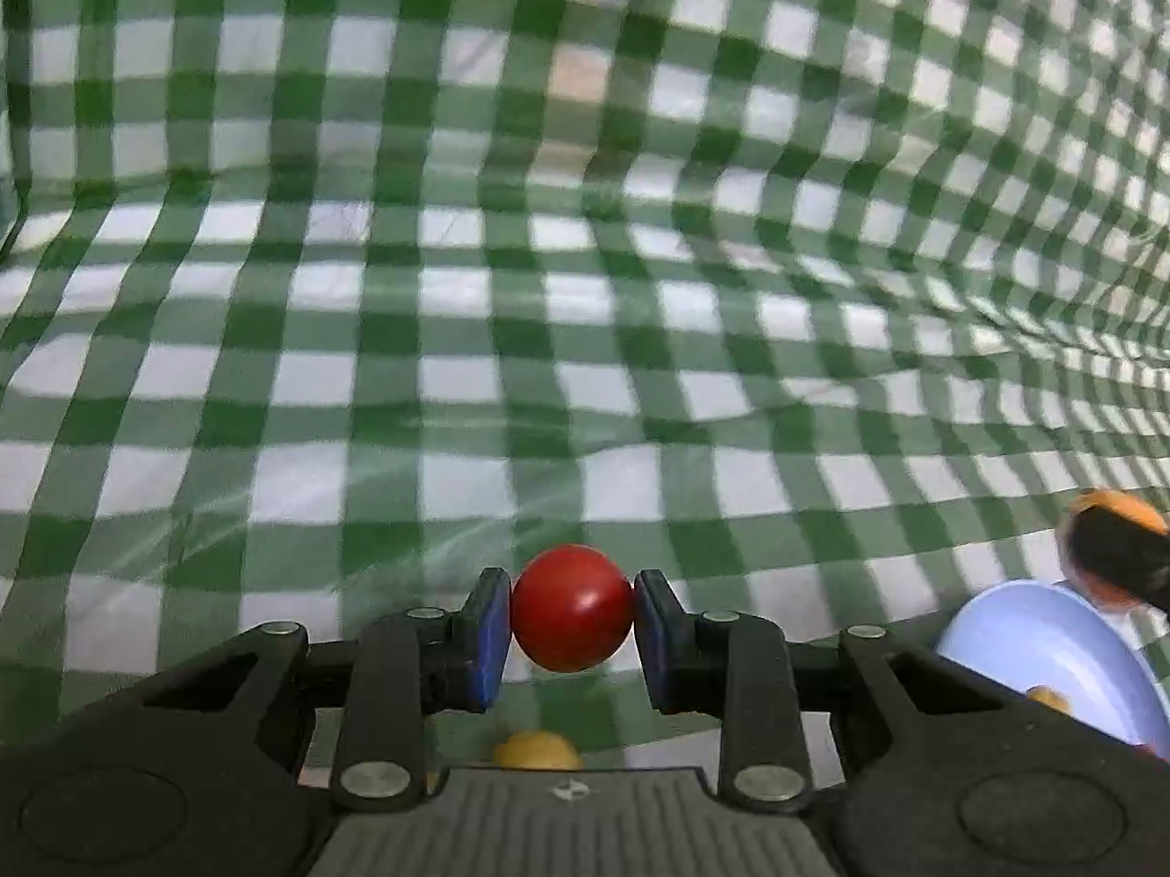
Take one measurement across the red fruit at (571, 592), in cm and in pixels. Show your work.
Actual span ≈ 2.9 cm
Edges: (571, 545), (571, 671)
Span in pixels = 671 - 545 = 126 px
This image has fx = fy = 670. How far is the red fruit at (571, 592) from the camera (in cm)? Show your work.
Depth = focal length · actual span / span in pixels = 670 · 2.9 / 126 = 15.4 cm
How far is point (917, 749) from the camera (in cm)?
6.0
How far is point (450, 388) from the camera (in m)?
0.274
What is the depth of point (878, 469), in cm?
30.7
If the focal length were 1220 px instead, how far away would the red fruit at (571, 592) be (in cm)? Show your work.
Depth = focal length · actual span / span in pixels = 1220 · 2.9 / 126 = 28.1 cm
